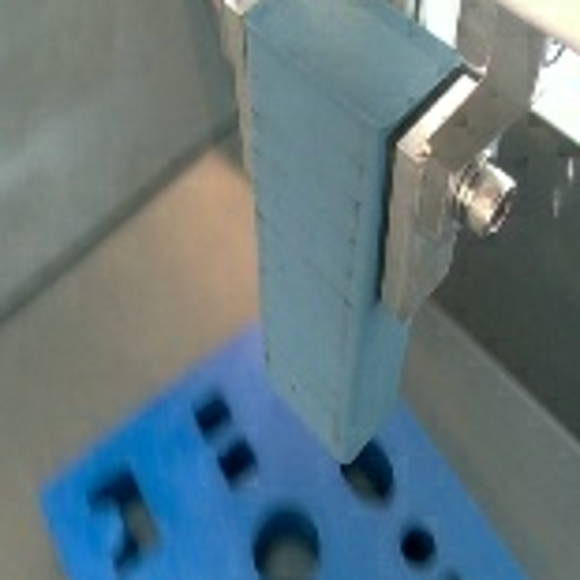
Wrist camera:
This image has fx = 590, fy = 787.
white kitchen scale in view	no
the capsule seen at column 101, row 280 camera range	capsule not visible
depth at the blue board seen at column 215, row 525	367 mm
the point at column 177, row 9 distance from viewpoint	587 mm
